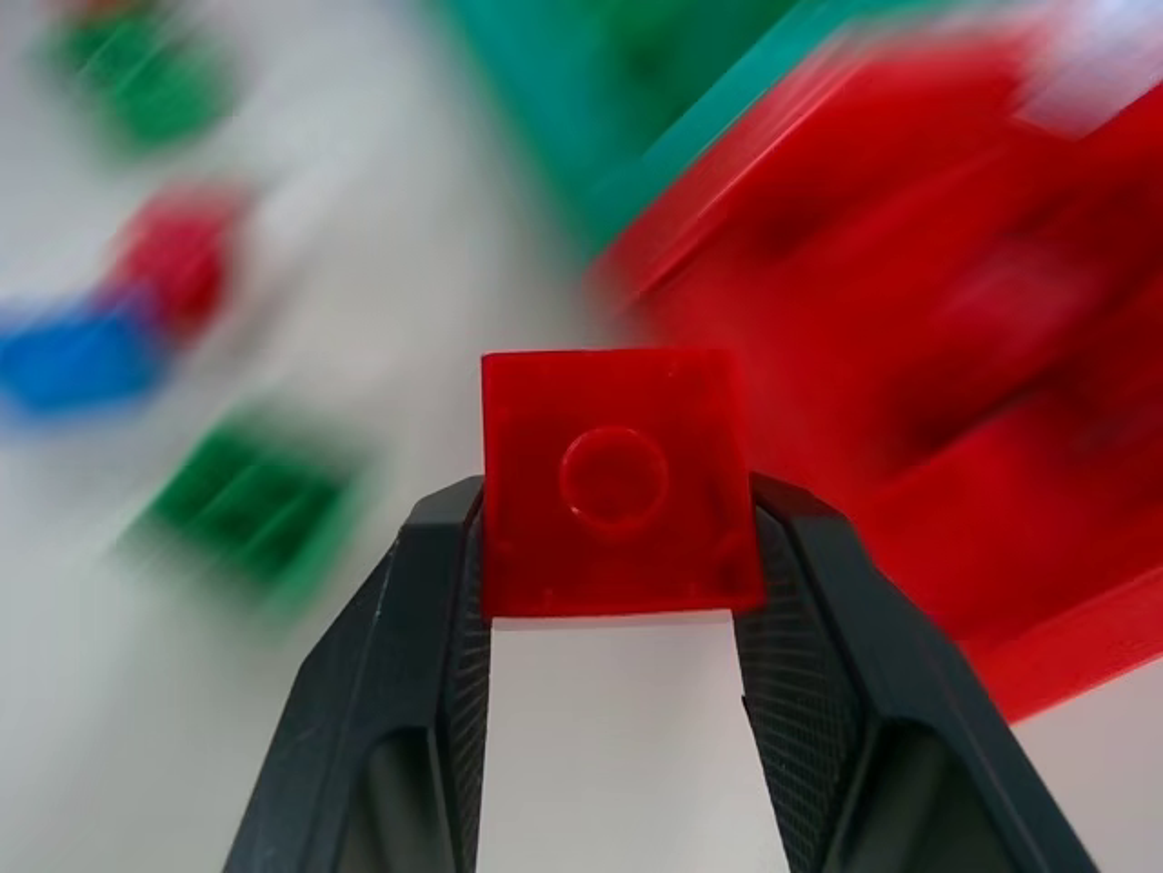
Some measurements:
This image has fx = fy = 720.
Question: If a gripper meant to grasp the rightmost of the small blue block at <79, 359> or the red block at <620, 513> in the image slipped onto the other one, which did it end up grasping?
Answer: the small blue block

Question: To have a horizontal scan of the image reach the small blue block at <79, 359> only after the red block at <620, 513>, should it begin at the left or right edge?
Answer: right

